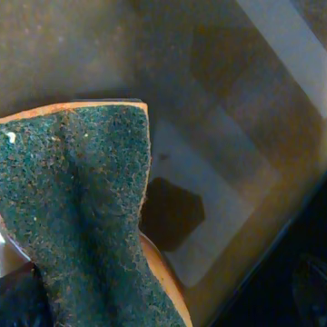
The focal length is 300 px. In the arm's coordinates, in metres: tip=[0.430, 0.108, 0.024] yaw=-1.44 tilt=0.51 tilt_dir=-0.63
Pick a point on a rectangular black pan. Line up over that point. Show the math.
Rectangular black pan: pixel (275, 118)
Where the gripper would land: (150, 238)
Gap right in the picture: about 0.058 m
Gap up in the picture: about 0.051 m
Picture right, in the arm's axes = (cos(yaw), sin(yaw)) = (cos(-1.44), sin(-1.44)) = (0.130, -0.991)
Picture up, in the arm's axes = (-sin(yaw), cos(yaw)) = (0.991, 0.130)
Move = gap right * picture right + gap up * picture up = 0.058 * (0.130, -0.991) + 0.051 * (0.991, 0.130) = (0.058, -0.051) m
New position = tip + move = (0.430, 0.108) + (0.058, -0.051) = (0.488, 0.057) m
Distance to move = sqrt(0.058^2 + (-0.051)^2) = 0.077 m
Lined up to begin with (within 0.02 m)? 0.077 >= 0.02, so no
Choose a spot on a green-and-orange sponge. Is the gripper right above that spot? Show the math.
Green-and-orange sponge: pixel (74, 200)
Where the gripper would land: (150, 238)
Gap right in the picture: about -0.030 m
Gap up in the picture: about 0.023 m
Picture right, in the arm's axes = (cos(yaw), sin(yaw)) = (cos(-1.44), sin(-1.44)) = (0.130, -0.991)
Picture up, in the arm's axes = (-sin(yaw), cos(yaw)) = (0.991, 0.130)
Move = gap right * picture right + gap up * picture up = -0.030 * (0.130, -0.991) + 0.023 * (0.991, 0.130) = (0.019, 0.033) m
New position = tip + move = (0.430, 0.108) + (0.019, 0.033) = (0.449, 0.141) m
Distance to move = sqrt(0.019^2 + 0.033^2) = 0.038 m
Lined up (within 0.02 m)? 0.038 >= 0.02, so no
